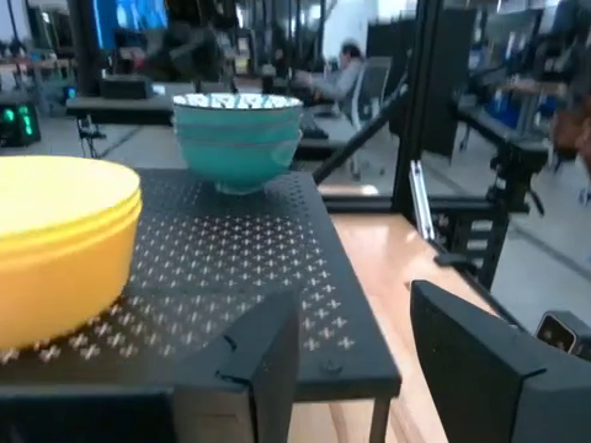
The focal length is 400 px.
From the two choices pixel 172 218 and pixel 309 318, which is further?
pixel 172 218

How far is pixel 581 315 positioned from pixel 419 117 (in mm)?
2002

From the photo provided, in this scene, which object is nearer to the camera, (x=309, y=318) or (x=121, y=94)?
(x=309, y=318)

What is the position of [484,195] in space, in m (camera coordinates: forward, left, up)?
(0.906, -0.441, 0.062)

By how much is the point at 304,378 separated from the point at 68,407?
0.144 m

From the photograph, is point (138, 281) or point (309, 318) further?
point (138, 281)

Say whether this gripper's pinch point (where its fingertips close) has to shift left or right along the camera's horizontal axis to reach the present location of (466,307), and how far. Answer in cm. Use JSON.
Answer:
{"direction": "right", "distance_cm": 2.2}

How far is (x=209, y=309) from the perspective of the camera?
21.2 cm

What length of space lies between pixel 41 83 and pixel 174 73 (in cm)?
554.4

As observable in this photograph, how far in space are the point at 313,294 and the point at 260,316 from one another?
148 mm

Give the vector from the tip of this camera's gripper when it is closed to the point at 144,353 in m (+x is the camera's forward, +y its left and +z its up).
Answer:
(0.072, 0.083, -0.039)

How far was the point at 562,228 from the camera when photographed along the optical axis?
10.548 ft

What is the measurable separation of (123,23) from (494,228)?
101.7 cm

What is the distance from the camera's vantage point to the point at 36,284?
0.162 m

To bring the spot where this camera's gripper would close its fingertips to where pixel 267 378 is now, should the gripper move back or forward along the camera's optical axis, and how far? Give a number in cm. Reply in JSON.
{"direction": "back", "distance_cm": 4.1}

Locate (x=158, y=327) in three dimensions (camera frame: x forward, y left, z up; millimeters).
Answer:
(197, 67, -52)

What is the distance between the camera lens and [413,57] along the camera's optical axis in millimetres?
665

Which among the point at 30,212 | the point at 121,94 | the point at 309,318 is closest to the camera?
the point at 30,212

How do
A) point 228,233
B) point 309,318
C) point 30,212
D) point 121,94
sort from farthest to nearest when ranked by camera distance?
point 121,94, point 228,233, point 309,318, point 30,212

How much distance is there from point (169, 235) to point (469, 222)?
70.4cm

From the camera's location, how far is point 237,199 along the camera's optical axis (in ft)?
1.222

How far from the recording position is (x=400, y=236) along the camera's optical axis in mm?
697

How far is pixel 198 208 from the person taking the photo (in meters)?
0.348

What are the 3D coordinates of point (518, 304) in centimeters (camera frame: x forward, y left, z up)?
(212.5, -123.3, -45.9)

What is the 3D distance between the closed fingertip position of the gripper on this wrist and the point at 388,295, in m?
0.432

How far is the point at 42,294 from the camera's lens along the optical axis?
16.6 centimetres

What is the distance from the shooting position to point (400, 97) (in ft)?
2.321
